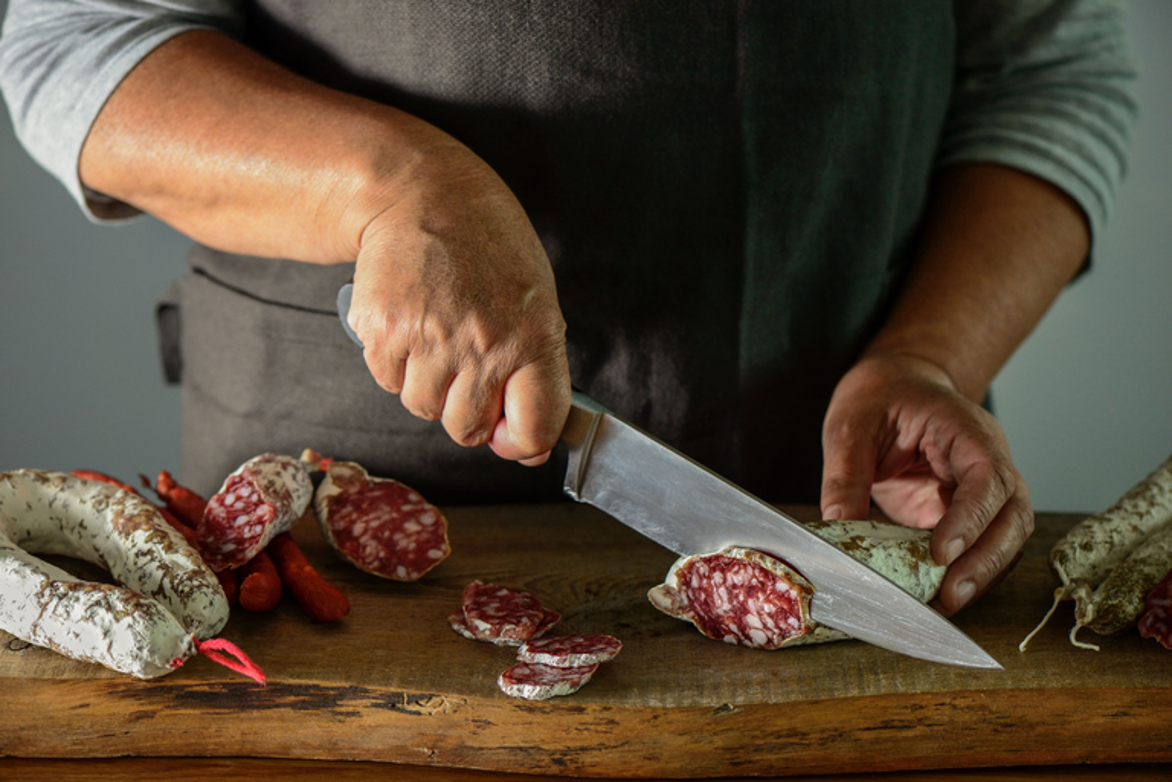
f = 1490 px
What's the grasp width for the cured sausage at (x=782, y=590)? Spell it out.
=> Five centimetres.
Could you tell me how long the chef's knife is in the real world? Spell it out.
=> Thirty-one centimetres.
Estimate how far from the lens the chef's knife is. Spell it out.
=> Sixty-two centimetres.
The cured sausage at (x=782, y=590) is how far from the camera? Spell it out.
=> Sixty centimetres.
